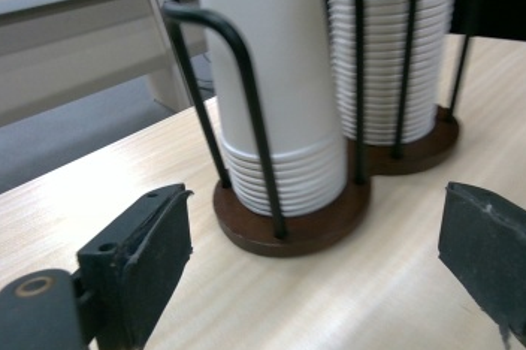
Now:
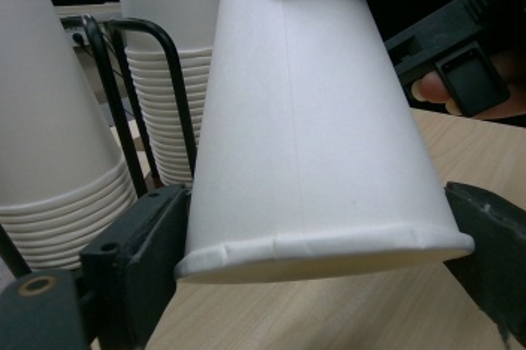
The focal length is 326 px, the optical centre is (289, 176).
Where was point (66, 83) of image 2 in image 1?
[323, 33]
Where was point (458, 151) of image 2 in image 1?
out of view
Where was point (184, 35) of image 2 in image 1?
out of view
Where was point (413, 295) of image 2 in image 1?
out of view
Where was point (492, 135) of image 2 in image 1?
out of view
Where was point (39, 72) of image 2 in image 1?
[311, 23]
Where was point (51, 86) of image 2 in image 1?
[316, 37]
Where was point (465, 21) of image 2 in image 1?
out of view
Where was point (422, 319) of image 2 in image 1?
out of view
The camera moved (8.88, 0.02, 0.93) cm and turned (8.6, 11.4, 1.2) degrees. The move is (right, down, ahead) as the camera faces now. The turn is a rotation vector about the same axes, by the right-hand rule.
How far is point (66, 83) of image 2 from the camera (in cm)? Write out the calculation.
Same point in image 1: (323, 33)
Lens distortion: small
Corrected for the turn = (323, 33) rotated by (-8.6, -11.4, -1.2) degrees = (255, 88)
Parallax in x = 255 - 66 = 189 px
Pixels from centre = 255 - 289 = -34 px
Depth = (focal length * move right - pixels from centre * move ahead) / parallax = (326 * 8.88 - (-34) * 0.93) / 189 = (2894.88 - (-31.62)) / 189 = 2926.5 / 189 = 15.5 cm
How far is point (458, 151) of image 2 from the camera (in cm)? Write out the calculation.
Same point in image 1: out of view, so can't triangulate
Estimated depth ~ 31.0 cm
